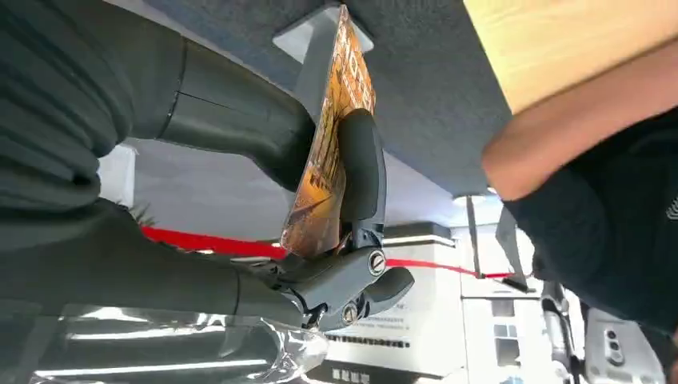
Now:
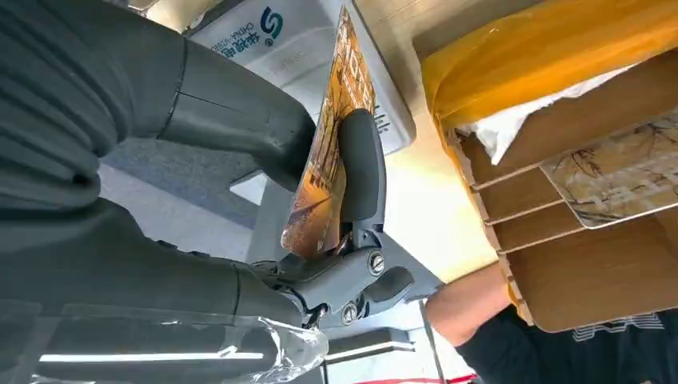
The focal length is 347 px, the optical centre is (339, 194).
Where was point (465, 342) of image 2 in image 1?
[522, 197]
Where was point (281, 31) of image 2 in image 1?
out of view
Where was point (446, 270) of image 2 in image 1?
[521, 79]
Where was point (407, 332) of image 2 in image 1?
[449, 229]
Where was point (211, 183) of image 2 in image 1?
[253, 33]
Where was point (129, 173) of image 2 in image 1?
[166, 13]
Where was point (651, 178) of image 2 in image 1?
out of view
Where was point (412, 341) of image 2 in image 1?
[454, 238]
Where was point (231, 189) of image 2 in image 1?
[274, 41]
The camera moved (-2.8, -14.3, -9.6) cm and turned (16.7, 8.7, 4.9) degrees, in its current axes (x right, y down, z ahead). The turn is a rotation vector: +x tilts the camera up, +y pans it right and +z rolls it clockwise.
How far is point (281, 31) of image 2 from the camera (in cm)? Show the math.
Match in image 1: out of view, so can't triangulate
Estimated depth ≈ 14.4 cm
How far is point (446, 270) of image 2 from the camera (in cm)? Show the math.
Match in image 1: (521, 79)
Lens distortion: small
With the camera's turn undone = (521, 79) rotated by (-16.7, -8.7, -4.9) degrees = (446, 177)
Parallax in y = 177 - 270 = -93 px
Pixels from centre = 177 - 194 = -17 px
Depth = (focal length × move down - pixels from centre × move ahead) / parallax = (347 × (-14.3) - (-17) × (-9.6)) / (-93) = (-4962.1 - 163.2) / (-93) = -5125.3 / (-93) = 55.1 cm
